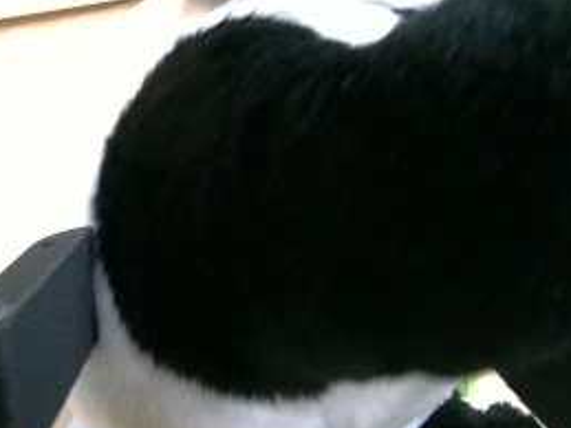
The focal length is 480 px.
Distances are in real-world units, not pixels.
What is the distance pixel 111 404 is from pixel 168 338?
24 millimetres

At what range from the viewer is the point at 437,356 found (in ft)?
0.240

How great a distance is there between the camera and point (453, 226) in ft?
0.210

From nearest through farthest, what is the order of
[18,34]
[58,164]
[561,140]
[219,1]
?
1. [561,140]
2. [58,164]
3. [18,34]
4. [219,1]

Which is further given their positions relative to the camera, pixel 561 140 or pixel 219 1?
pixel 219 1

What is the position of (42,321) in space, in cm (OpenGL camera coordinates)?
(-3.7, -1.6, -7.0)

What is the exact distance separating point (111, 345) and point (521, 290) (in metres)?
0.072

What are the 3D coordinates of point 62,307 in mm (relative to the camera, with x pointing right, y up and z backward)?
(-38, -16, -77)

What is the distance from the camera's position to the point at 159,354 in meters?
0.087

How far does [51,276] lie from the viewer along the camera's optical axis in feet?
0.242

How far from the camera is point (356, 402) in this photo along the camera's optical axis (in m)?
0.087

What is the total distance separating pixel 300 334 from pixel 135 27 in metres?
0.272

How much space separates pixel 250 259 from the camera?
0.075m

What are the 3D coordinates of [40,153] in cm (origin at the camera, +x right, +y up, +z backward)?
(-12.0, 3.0, -22.4)

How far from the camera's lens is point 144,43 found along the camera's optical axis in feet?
0.934

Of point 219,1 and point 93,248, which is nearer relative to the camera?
point 93,248

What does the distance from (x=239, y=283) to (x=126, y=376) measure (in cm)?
3.5

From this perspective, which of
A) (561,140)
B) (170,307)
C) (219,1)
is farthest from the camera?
(219,1)

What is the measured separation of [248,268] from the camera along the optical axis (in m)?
0.075

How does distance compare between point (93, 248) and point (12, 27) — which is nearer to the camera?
point (93, 248)

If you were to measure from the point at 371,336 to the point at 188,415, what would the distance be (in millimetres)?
40

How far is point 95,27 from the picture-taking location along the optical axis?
0.284 m

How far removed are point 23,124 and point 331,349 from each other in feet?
0.722
